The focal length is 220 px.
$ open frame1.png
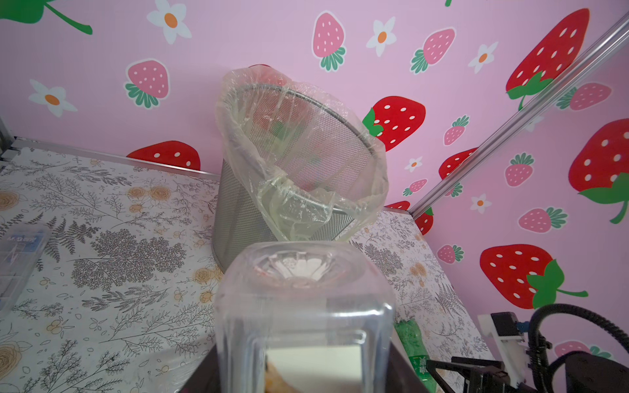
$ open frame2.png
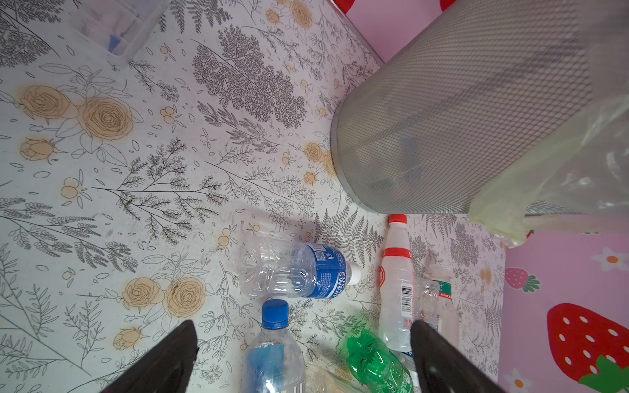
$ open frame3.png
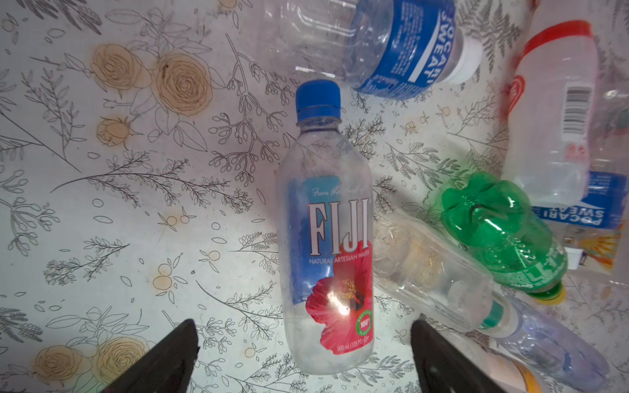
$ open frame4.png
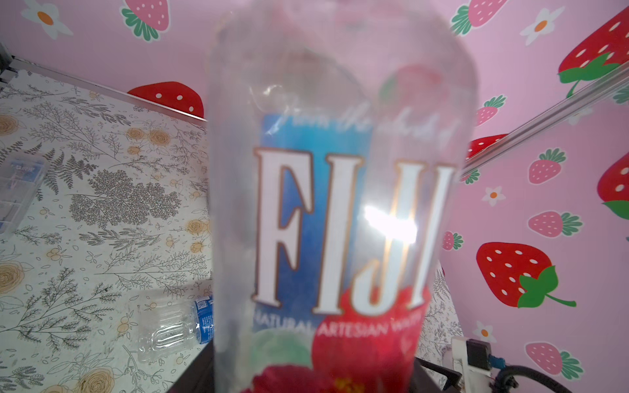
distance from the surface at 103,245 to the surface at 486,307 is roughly 97.0 cm
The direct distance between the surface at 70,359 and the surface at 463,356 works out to 55.6 cm.
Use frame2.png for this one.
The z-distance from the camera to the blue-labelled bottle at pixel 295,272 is 24.1 cm.
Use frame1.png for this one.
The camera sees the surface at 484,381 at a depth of 31.4 cm.
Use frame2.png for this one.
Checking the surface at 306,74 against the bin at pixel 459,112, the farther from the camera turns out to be the surface at 306,74.
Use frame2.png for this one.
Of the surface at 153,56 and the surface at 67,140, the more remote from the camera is the surface at 153,56.
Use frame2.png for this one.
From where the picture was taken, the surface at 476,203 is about 22.2 cm away.
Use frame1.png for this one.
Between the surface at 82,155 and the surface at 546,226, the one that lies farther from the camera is the surface at 546,226.
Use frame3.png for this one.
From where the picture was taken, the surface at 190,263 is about 17.5 cm away.
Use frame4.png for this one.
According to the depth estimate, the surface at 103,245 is 35.6 cm from the camera.
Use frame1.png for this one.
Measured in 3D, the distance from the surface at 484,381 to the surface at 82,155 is 81.6 cm.
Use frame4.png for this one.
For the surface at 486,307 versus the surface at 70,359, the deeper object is the surface at 486,307.
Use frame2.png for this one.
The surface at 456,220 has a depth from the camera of 56.4 cm.
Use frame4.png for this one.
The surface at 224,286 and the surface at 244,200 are 2.4 cm apart.
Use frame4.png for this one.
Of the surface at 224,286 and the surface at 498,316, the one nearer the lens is the surface at 224,286.
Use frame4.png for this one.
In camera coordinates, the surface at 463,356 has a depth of 33.5 cm.
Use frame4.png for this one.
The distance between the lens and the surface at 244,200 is 6.3 cm.
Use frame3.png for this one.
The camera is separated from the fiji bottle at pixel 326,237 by 12.8 cm.
